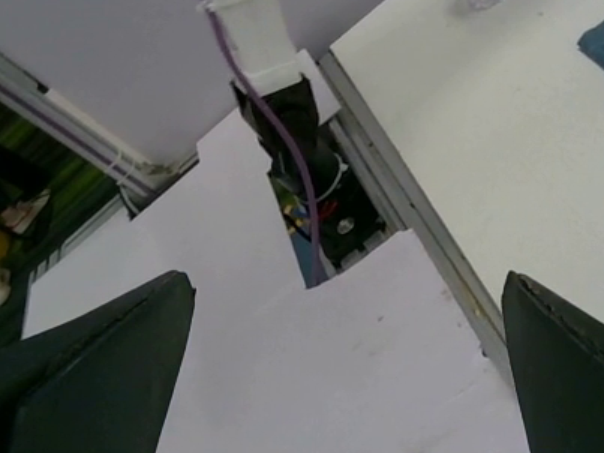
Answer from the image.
depth margin point (x=60, y=198) over point (x=601, y=143) (cm): 320.8
estimated depth of point (x=258, y=437) (cm): 54.1
distance point (x=588, y=95) to point (x=258, y=437) (cm): 42.7
point (x=588, y=95) z-depth (cm): 49.4
